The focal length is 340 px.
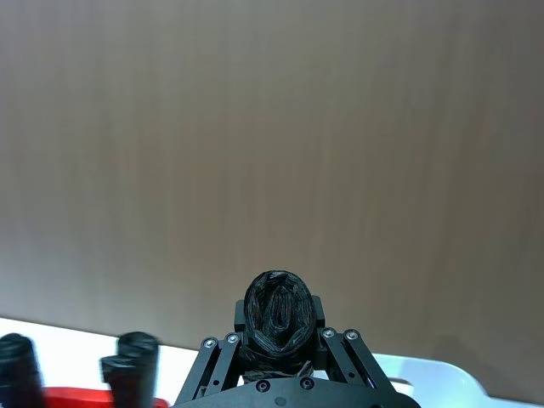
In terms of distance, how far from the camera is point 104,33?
41.5 cm

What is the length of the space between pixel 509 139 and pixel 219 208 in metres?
0.360

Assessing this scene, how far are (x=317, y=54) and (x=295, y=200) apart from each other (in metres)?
0.177

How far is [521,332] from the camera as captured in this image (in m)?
0.444

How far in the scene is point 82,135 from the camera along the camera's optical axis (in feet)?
1.519

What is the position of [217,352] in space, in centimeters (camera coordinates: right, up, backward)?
(-2.2, -6.1, -13.8)

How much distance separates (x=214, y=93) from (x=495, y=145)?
0.336 m

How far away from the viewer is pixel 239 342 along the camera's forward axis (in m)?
0.138

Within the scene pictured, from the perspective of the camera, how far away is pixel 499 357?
0.461 meters

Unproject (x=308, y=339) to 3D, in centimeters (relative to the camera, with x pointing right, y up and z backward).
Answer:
(1.5, -5.4, -13.3)

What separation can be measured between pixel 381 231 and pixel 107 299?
1.452ft

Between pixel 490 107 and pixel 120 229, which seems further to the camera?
pixel 120 229

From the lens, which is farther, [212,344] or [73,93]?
[73,93]

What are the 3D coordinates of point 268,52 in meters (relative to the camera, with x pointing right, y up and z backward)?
(-0.003, 0.178, -0.391)

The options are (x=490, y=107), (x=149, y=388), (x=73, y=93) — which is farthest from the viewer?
(x=73, y=93)

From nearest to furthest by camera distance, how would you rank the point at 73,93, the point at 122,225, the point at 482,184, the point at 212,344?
the point at 212,344
the point at 482,184
the point at 73,93
the point at 122,225

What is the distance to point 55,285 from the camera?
0.554 m

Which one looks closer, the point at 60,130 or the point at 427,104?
the point at 427,104

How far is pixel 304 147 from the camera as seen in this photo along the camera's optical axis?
0.417 metres

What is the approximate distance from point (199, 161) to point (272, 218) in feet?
0.404

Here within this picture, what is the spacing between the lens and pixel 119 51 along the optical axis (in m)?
0.419

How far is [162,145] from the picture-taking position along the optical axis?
44.8cm

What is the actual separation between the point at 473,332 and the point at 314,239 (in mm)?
255
